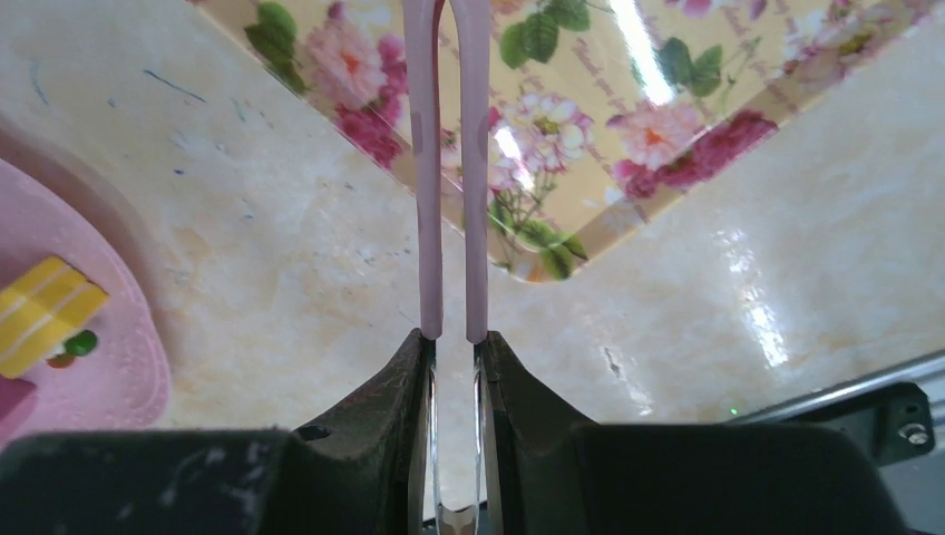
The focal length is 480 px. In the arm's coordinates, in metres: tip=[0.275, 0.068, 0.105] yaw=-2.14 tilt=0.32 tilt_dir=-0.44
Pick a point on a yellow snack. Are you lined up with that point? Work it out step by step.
Yellow snack: at (50, 301)
Where the gripper would land: (469, 226)
Gap right in the picture: about -0.198 m
Gap up in the picture: about -0.037 m
Picture right, in the arm's axes = (cos(yaw), sin(yaw)) = (cos(-2.14), sin(-2.14)) = (-0.539, -0.842)
Picture up, in the arm's axes = (-sin(yaw), cos(yaw)) = (0.842, -0.539)
Move = gap right * picture right + gap up * picture up = -0.198 * (-0.539, -0.842) + (-0.037) * (0.842, -0.539) = (0.076, 0.187) m
New position = tip + move = (0.275, 0.068) + (0.076, 0.187) = (0.351, 0.255) m
Distance to move = sqrt(0.076^2 + 0.187^2) = 0.202 m
Lined up (within 0.02 m)? 0.202 >= 0.02, so no
